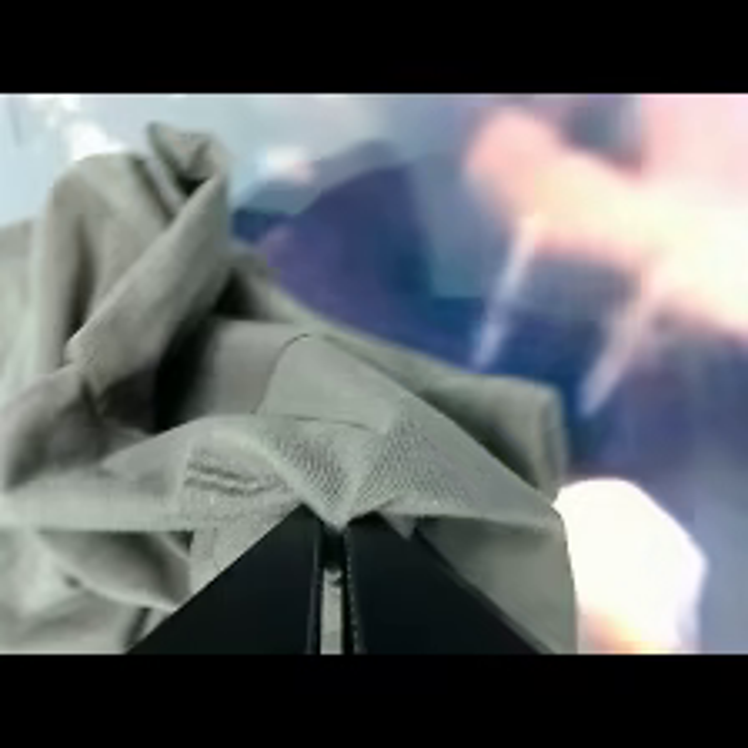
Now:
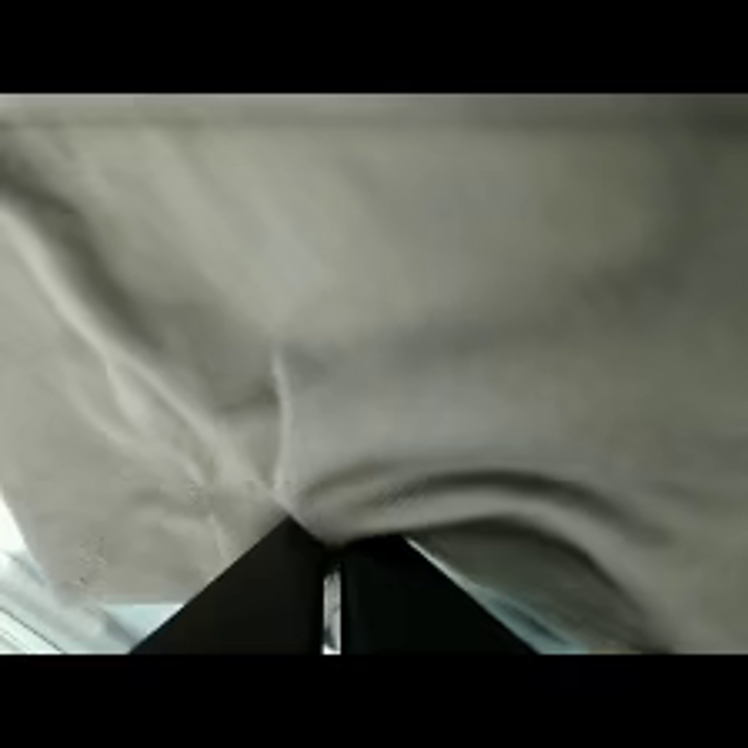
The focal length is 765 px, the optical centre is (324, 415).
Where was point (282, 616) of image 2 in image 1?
on the gripper
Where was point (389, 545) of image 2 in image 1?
on the gripper
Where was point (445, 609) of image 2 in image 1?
on the gripper
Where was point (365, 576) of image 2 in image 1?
on the gripper
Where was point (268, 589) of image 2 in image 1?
on the gripper
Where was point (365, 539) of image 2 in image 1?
on the gripper
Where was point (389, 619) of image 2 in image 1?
on the gripper
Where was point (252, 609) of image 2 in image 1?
on the gripper
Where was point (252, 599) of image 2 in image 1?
on the gripper
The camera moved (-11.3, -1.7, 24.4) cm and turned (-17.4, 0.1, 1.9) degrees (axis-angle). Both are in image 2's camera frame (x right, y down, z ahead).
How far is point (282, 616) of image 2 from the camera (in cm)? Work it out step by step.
In image 1: it moves with the camera, so can't triangulate
Estimated depth ≈ 13.2 cm
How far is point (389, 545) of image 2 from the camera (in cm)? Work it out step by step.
In image 1: it moves with the camera, so can't triangulate
Estimated depth ≈ 16.0 cm
